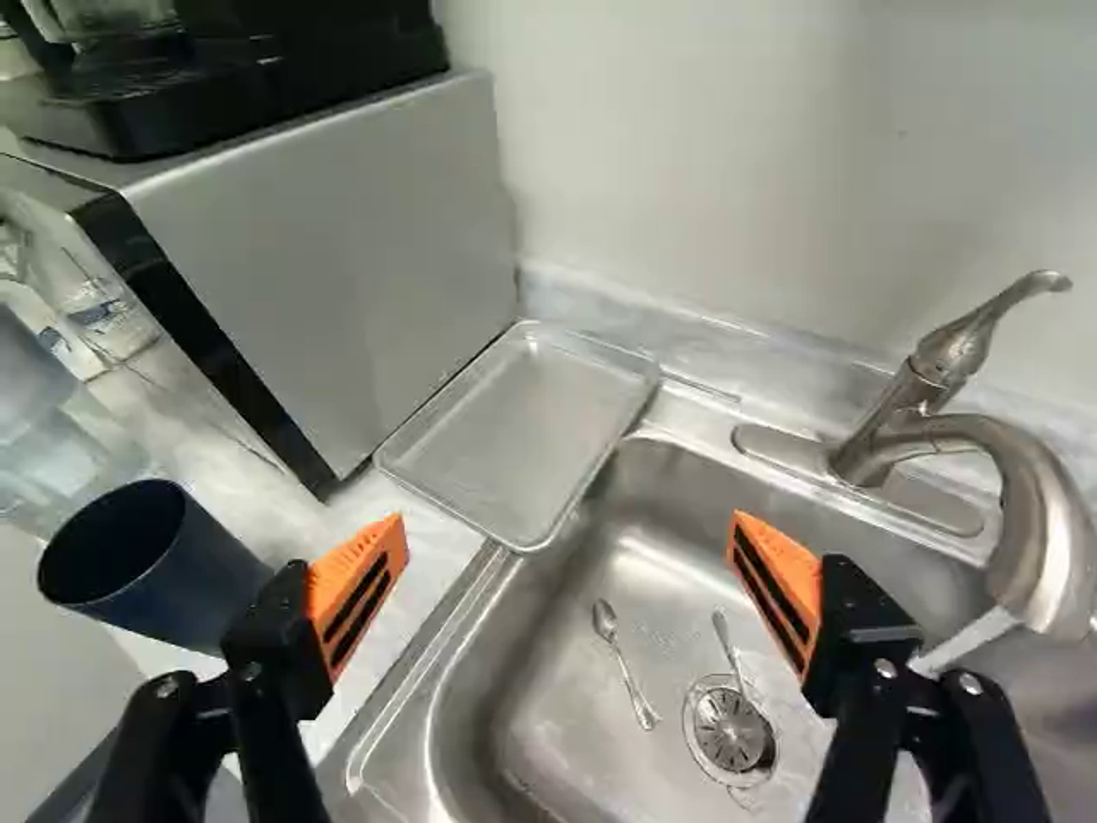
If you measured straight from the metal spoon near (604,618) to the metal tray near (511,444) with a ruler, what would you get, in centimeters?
27.2 cm
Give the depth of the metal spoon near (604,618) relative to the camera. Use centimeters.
55.7 cm
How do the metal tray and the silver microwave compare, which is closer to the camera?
the silver microwave
